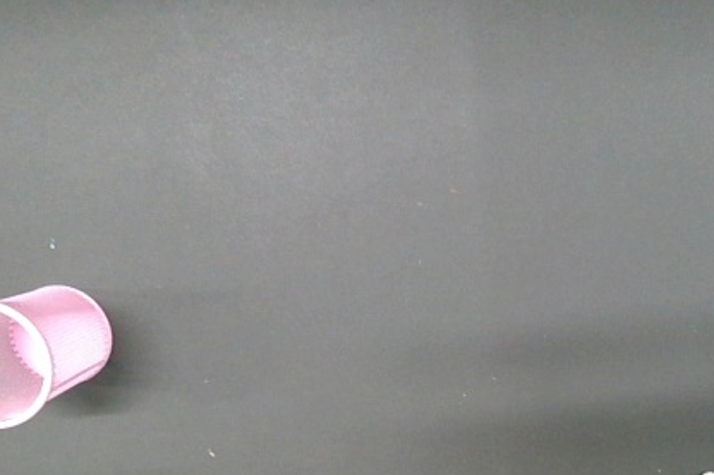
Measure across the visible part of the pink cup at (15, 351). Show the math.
Real span ≈ 8.4 cm
Endpoints: (6, 298), (27, 418)
Span in the image = √((27 - 6)² + (418 - 298)²) = 122 px
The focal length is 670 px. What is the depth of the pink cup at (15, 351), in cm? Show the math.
Distance = focal length · real span / span in the image = 670 · 8.4 / 122 = 46.1 cm
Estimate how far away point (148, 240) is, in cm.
52.0
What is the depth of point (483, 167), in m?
0.503
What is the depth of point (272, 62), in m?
0.491
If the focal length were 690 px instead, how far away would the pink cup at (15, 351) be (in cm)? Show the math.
Distance = focal length · real span / span in the image = 690 · 8.4 / 122 = 47.5 cm
